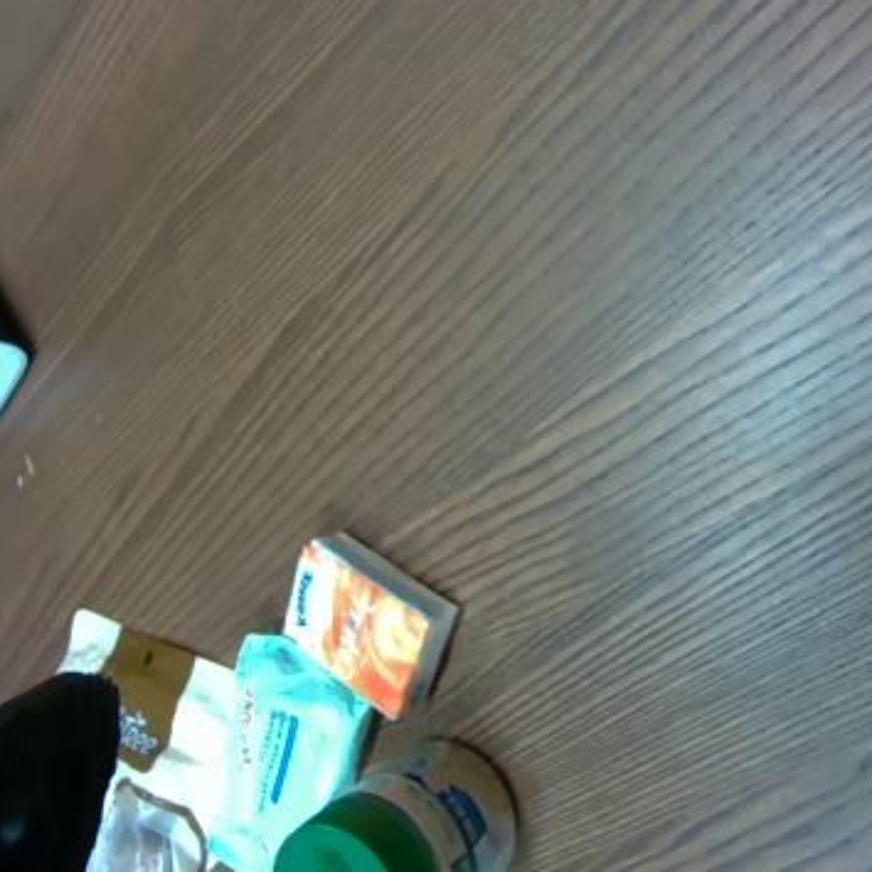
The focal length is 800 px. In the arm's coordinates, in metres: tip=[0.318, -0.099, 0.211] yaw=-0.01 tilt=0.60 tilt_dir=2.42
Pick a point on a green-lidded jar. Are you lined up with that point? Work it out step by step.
Green-lidded jar: at (424, 819)
Where the gripper would land if lowered vertically: (788, 493)
Offset right in the picture ~ -0.124 m
Offset up in the picture ~ -0.129 m
Picture right, in the arm's axes = (cos(yaw), sin(yaw)) = (cos(-0.01), sin(-0.01)) = (1.000, -0.010)
Picture up, in the arm's axes = (-sin(yaw), cos(yaw)) = (0.010, 1.000)
Move = offset right * picture right + offset up * picture up = -0.124 * (1.000, -0.010) + (-0.129) * (0.010, 1.000) = (-0.125, -0.128) m
Goal = tip + move = (0.318, -0.099) + (-0.125, -0.128) = (0.193, -0.227) m
Distance to move = sqrt((-0.125)**2 + (-0.128)**2) = 0.179 m
Lined up (within 0.02 m)? 0.179 >= 0.02, so no
